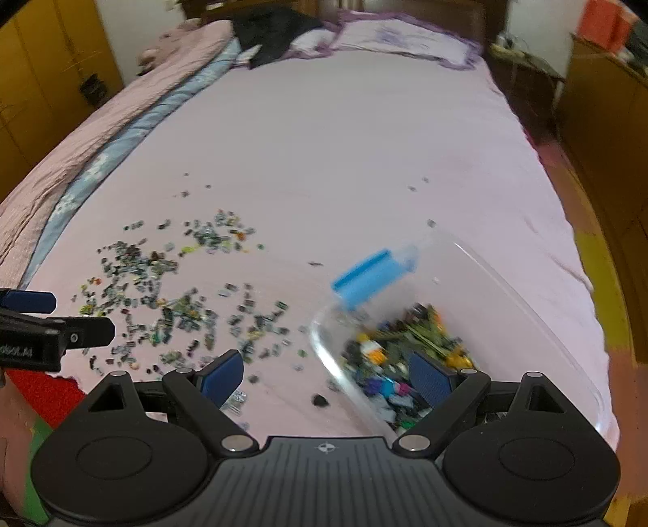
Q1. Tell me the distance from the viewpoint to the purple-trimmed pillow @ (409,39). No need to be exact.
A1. 1135 millimeters

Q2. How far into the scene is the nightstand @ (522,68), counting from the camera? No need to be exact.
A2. 1015 millimeters

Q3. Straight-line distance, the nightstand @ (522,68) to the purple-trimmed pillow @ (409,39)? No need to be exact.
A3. 617 millimeters

